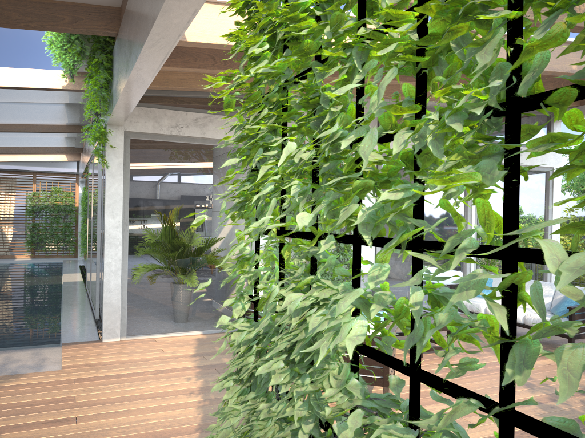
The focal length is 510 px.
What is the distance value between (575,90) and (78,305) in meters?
9.41

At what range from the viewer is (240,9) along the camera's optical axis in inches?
61.9

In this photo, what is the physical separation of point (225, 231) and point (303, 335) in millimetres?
5967

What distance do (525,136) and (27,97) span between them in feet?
29.0

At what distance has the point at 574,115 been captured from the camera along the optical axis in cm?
72

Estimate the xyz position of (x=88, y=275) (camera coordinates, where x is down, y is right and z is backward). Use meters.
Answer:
(1.14, -4.10, -10.19)

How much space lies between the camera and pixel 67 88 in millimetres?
7287

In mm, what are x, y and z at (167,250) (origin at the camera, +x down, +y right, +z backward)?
(418, -1645, -6675)

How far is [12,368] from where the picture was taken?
17.0 ft

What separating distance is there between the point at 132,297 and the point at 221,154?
7.30 ft

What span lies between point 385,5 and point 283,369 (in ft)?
2.70

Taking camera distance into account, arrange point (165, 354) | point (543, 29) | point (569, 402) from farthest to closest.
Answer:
point (165, 354) > point (569, 402) > point (543, 29)

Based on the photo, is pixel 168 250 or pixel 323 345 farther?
pixel 168 250

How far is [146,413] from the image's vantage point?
13.3 feet

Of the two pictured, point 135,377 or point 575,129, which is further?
point 135,377

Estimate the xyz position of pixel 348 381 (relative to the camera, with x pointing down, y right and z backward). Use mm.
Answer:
(332, 114, -1036)

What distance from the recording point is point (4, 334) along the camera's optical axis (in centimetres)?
696

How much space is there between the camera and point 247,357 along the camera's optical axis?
4.78ft

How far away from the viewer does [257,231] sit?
1.55 m

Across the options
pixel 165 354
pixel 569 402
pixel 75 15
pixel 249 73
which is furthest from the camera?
pixel 165 354

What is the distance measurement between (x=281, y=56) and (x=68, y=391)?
4106 millimetres

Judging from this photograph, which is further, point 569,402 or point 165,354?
point 165,354

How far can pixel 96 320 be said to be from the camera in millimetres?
7633
